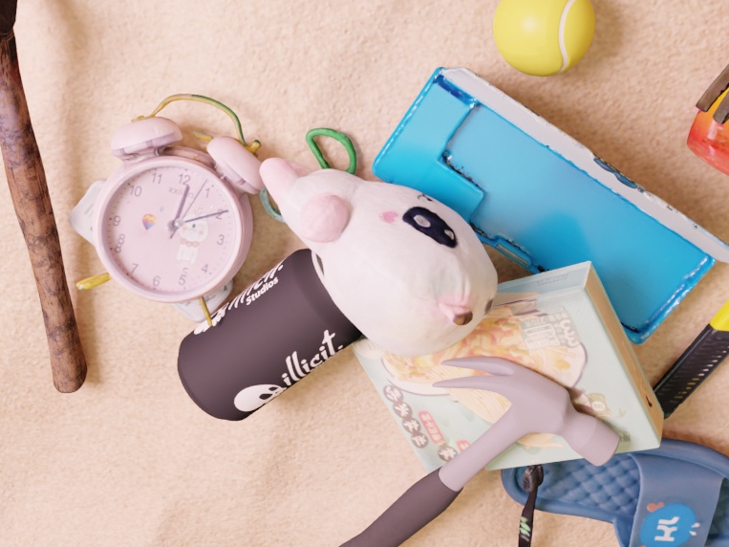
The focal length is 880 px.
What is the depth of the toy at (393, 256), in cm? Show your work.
Edge pixels: (281, 158), (399, 355)
True size ≈ 15.5 cm
Size in the image = √((399 - 281)² + (355 - 158)²) = 230 px
Depth = focal length · true size / size in the image = 880 · 15.5 / 230 = 59.3 cm
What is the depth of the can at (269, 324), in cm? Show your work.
Edge pixels: (187, 393), (329, 294)
True size ≈ 13.2 cm
Size in the image = √((329 - 187)² + (393 - 294)²) = 173 px
Depth = focal length · true size / size in the image = 880 · 13.2 / 173 = 67.1 cm
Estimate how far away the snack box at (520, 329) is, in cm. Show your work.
Edge pixels: (405, 436), (631, 344)
True size ≈ 18.2 cm
Size in the image = √((631 - 405)² + (436 - 344)²) = 244 px
Depth = focal length · true size / size in the image = 880 · 18.2 / 244 = 65.6 cm
